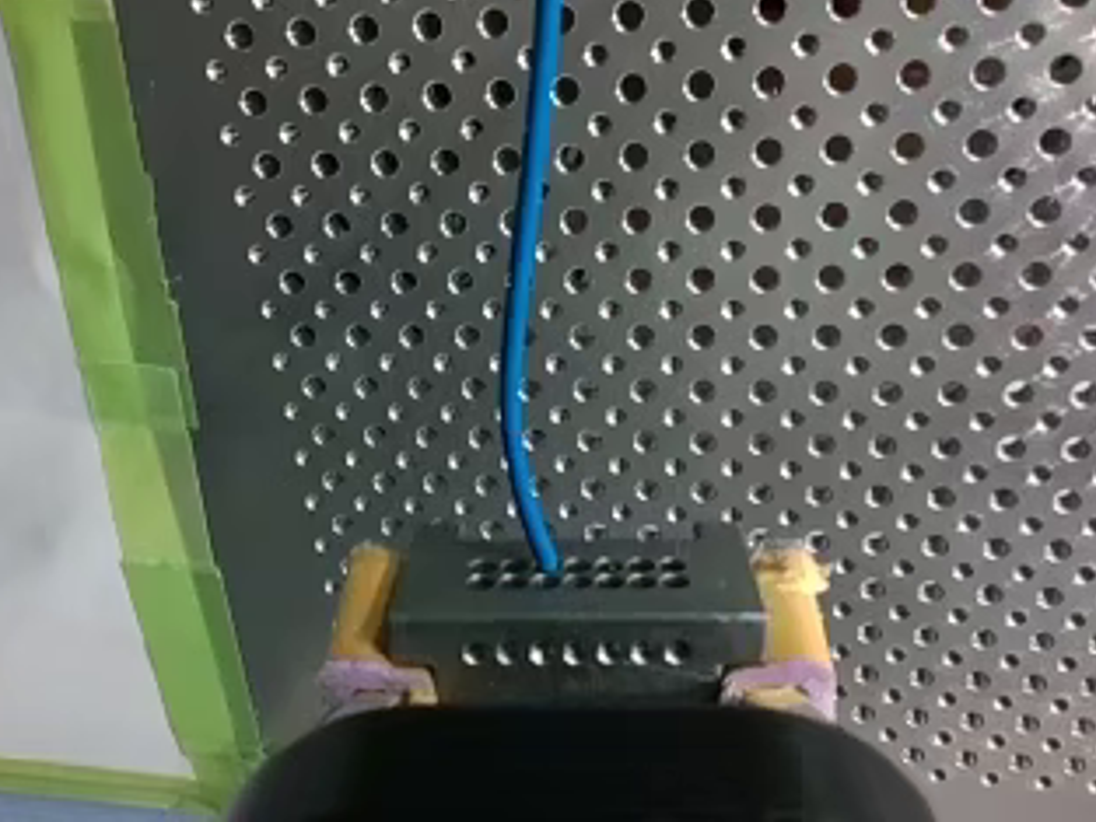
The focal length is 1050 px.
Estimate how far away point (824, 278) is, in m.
0.333
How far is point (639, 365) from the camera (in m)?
0.355
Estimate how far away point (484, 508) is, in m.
0.394
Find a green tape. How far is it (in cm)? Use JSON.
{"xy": [92, 201], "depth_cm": 34.7}
